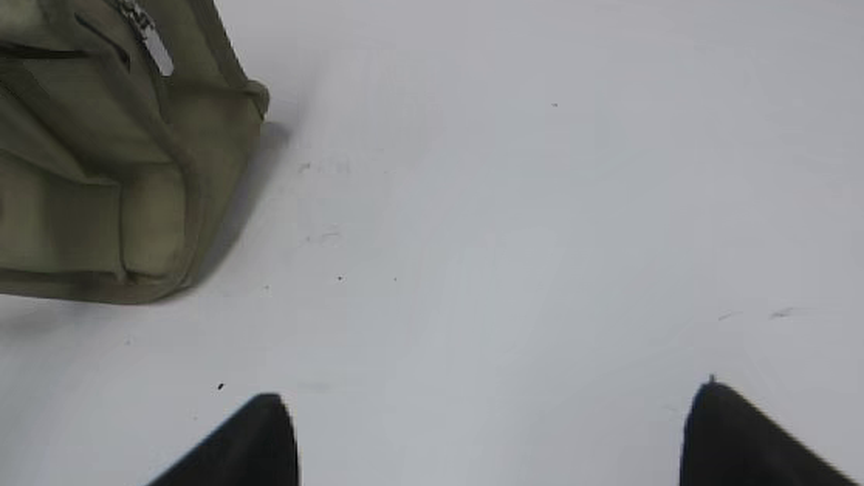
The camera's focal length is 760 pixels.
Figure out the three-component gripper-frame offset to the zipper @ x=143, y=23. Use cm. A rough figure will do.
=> Left 14 centimetres; up 4 centimetres; forward 25 centimetres
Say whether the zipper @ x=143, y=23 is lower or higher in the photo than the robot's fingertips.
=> Higher
